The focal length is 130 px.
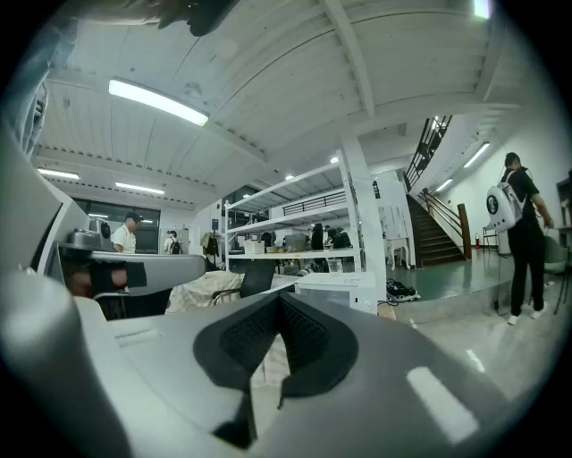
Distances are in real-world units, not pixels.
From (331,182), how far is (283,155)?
108.2 centimetres

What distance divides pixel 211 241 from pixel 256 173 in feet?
11.01

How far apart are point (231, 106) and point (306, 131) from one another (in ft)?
3.88

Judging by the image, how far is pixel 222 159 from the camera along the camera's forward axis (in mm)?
2379

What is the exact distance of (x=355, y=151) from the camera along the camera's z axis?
1459 millimetres

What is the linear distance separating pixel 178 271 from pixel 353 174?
179.0 cm

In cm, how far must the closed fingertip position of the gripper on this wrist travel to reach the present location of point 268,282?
121.8

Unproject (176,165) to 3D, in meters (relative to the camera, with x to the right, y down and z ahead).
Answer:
(-2.243, -1.269, 2.236)

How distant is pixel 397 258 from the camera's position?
3017 mm

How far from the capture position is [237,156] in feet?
7.74

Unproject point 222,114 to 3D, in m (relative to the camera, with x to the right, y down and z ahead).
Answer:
(-0.821, -1.507, 1.418)

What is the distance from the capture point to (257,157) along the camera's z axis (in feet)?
7.21

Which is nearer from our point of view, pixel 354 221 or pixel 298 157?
pixel 354 221

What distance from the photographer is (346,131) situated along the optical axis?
1.54 m

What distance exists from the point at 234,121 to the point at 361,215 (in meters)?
2.09

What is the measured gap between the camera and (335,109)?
57.08 inches

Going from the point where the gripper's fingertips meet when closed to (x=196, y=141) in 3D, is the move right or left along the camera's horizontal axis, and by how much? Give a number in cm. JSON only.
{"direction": "left", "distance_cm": 143.8}

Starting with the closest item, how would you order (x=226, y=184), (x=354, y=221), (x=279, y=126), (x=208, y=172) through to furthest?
(x=354, y=221) → (x=279, y=126) → (x=208, y=172) → (x=226, y=184)

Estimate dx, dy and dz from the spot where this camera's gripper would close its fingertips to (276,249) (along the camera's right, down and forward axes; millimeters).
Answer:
(-105, 290, 1924)

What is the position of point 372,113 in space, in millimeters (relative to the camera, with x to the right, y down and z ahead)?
(1152, -1481, 1257)

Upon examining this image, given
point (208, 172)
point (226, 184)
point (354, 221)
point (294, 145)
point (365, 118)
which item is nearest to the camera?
point (354, 221)

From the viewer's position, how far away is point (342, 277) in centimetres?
69.4

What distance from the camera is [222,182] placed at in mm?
3248

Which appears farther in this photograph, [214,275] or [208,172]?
[208,172]

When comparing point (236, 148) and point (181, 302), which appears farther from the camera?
point (236, 148)

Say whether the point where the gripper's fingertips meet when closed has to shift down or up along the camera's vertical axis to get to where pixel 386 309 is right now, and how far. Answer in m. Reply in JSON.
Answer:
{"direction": "down", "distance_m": 0.459}

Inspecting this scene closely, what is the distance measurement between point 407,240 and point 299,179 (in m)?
2.99
